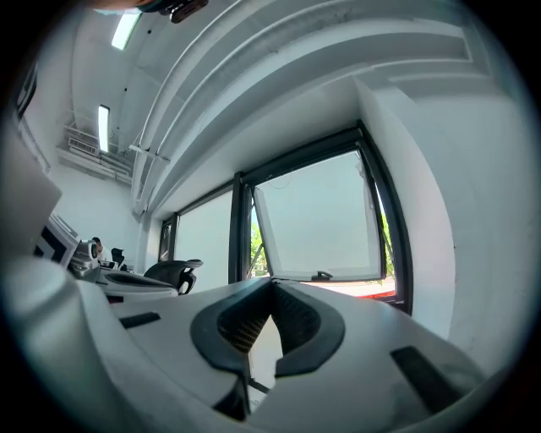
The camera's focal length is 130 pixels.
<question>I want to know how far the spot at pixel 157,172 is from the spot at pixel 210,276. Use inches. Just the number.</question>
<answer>52.3</answer>
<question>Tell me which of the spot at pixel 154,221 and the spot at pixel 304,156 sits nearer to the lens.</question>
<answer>spot at pixel 304,156</answer>
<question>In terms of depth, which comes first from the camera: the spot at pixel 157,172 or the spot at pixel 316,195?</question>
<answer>spot at pixel 316,195</answer>
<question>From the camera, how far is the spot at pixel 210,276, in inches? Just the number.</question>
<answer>48.0</answer>
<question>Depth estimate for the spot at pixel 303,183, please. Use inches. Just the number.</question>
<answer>32.7</answer>
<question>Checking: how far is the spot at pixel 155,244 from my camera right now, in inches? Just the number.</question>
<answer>87.9</answer>
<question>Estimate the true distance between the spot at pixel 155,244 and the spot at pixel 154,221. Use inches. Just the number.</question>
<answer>20.9</answer>
